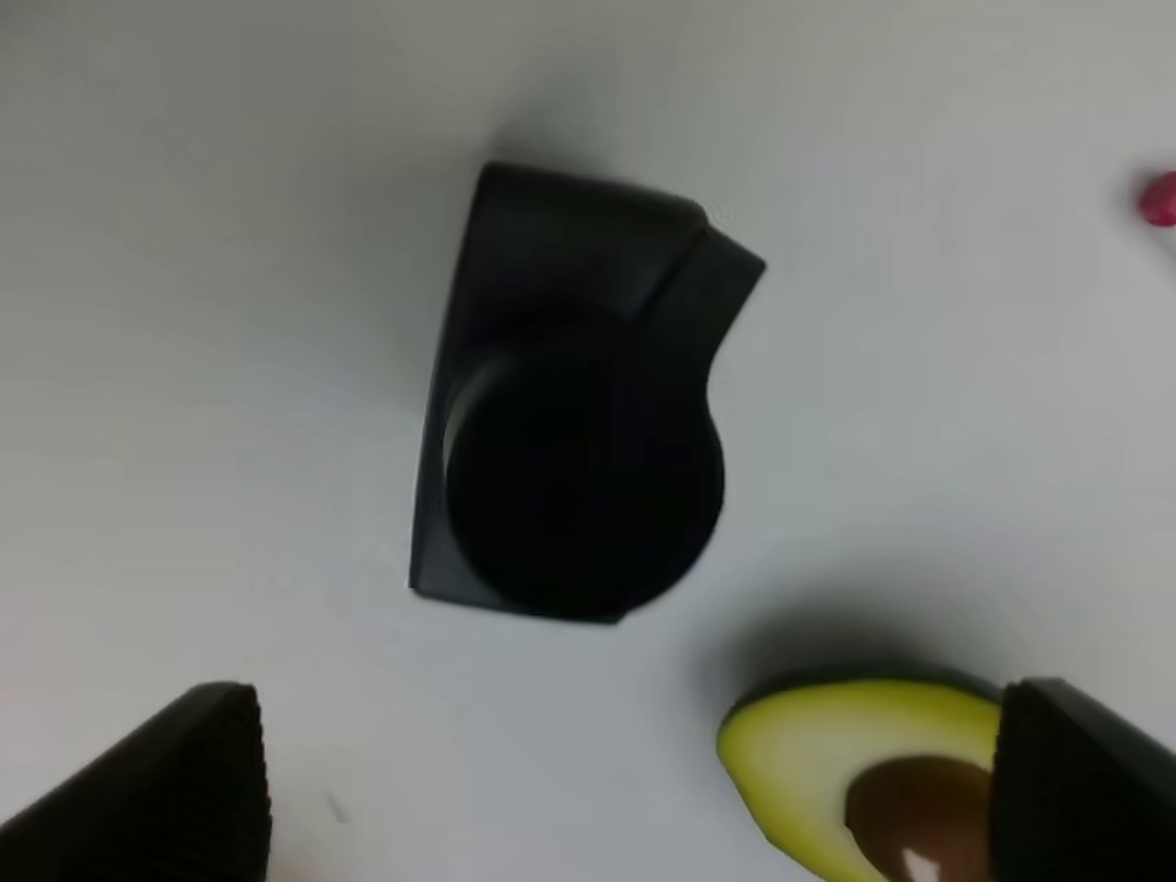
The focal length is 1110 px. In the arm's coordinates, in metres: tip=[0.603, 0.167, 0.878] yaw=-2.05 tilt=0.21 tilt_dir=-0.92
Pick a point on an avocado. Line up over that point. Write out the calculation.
Avocado: at (859, 767)
Going straight down, the gripper lands at: (548, 427)
Error right in the picture ≈ 0.076 m
Error up in the picture ≈ -0.082 m
Picture right, in the arm's axes = (cos(yaw), sin(yaw)) = (cos(-2.05), sin(-2.05)) = (-0.461, -0.887)
Picture up, in the arm's axes = (-sin(yaw), cos(yaw)) = (0.887, -0.461)
Move = error right × picture right + error up × picture up = 0.076 × (-0.461, -0.887) + (-0.082) × (0.887, -0.461) = (-0.108, -0.030) m
Goal = tip + move = (0.603, 0.167) + (-0.108, -0.030) = (0.495, 0.137) m
Length of the move = √((-0.108)² + (-0.030)²) = 0.112 m
Lined up to begin with (within 0.02 m)? 0.112 ≥ 0.02, so no
